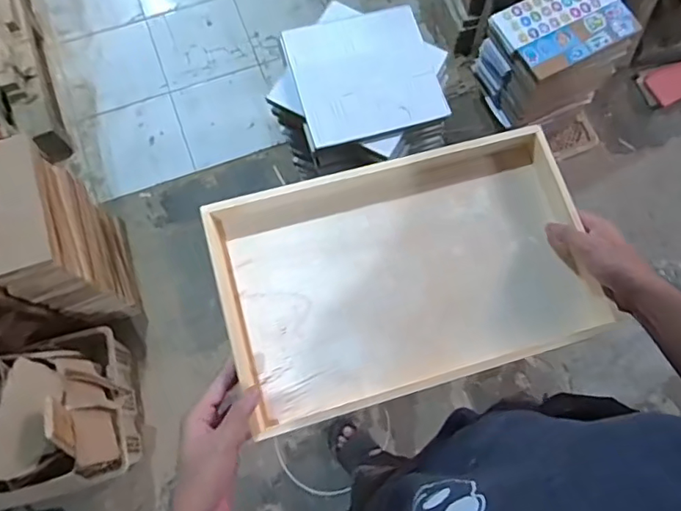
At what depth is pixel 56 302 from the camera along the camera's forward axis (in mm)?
1283

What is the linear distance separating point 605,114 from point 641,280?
136.5cm

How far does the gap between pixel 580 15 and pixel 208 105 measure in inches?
43.06

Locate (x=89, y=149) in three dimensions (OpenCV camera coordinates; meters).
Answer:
(-0.749, -0.318, 1.664)

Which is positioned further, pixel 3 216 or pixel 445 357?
pixel 3 216

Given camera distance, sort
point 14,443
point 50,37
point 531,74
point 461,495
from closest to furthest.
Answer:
point 461,495 → point 14,443 → point 531,74 → point 50,37

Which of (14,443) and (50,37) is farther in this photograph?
(50,37)

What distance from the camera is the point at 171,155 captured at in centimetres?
167.2

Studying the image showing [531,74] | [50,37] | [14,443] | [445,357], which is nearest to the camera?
[445,357]

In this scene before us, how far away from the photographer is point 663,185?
162.1 cm

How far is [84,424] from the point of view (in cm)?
115.8

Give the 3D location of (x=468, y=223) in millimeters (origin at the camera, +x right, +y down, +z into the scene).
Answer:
(144, -36, 595)

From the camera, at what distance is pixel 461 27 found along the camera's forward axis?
1.618 m

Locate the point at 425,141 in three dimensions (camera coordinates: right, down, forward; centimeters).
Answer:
(20.0, -26.6, 124.1)

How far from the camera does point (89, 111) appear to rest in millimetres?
1689

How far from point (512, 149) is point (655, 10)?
136.6 centimetres

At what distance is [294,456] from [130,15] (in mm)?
1501

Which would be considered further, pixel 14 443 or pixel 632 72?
pixel 632 72

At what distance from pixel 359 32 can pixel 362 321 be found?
2.752 feet

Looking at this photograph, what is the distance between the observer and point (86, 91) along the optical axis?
67.32 inches

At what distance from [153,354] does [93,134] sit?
696 mm

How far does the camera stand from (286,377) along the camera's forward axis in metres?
0.548

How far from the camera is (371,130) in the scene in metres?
1.135
